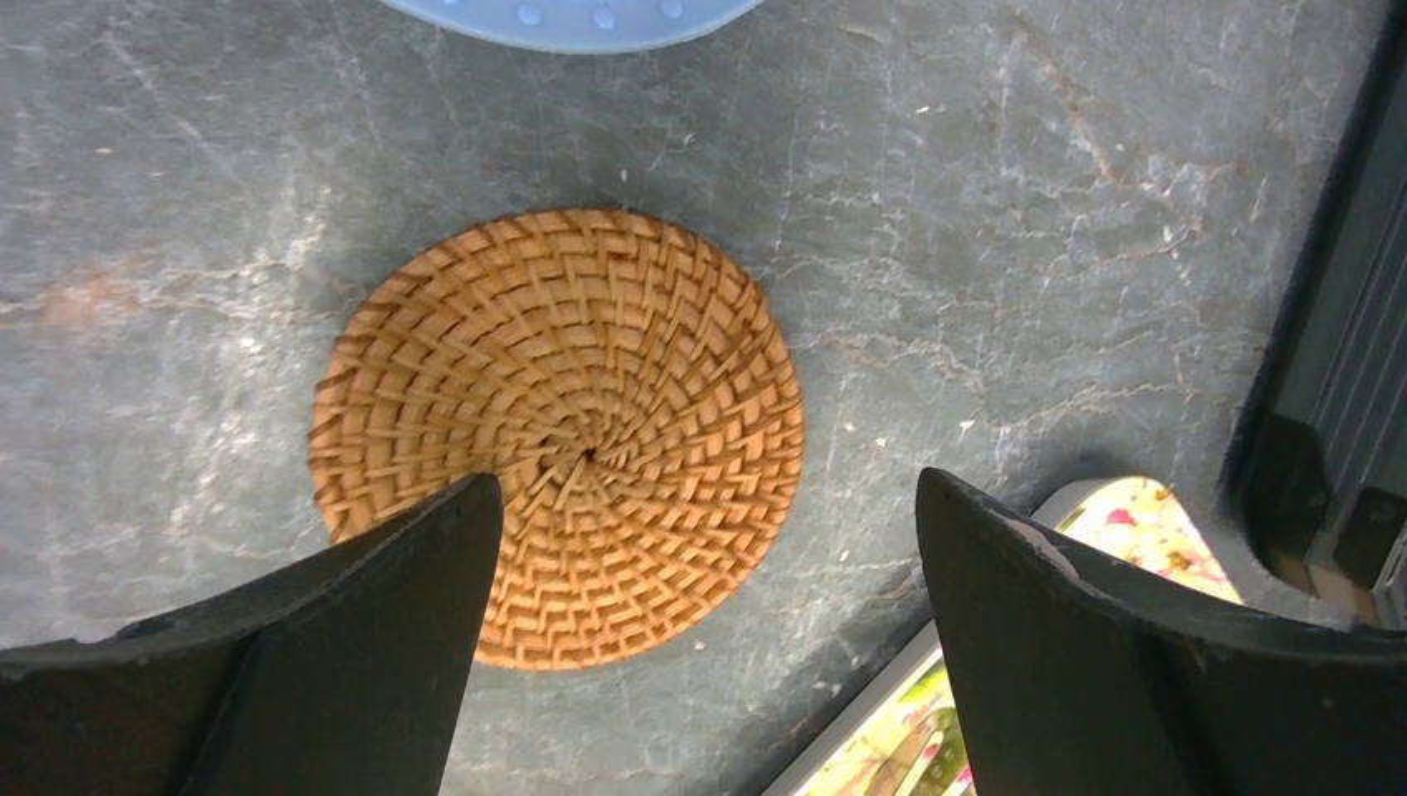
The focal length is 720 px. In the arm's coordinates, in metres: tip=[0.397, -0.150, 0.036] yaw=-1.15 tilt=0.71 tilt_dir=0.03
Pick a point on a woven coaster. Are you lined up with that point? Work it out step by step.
Woven coaster: at (559, 360)
Going straight down, the gripper lands at: (681, 463)
Offset right in the image ≈ -0.026 m
Offset up in the image ≈ 0.026 m
Image right, in the arm's axes = (cos(yaw), sin(yaw)) = (cos(-1.15), sin(-1.15)) = (0.408, -0.913)
Image up, in the arm's axes = (-sin(yaw), cos(yaw)) = (0.913, 0.408)
Move = offset right × image right + offset up × image up = -0.026 × (0.408, -0.913) + 0.026 × (0.913, 0.408) = (0.013, 0.034) m
Goal = tip + move = (0.397, -0.150) + (0.013, 0.034) = (0.410, -0.116) m
Length of the move = √(0.013² + 0.034²) = 0.036 m
Lined up (within 0.02 m)? 0.036 ≥ 0.02, so no
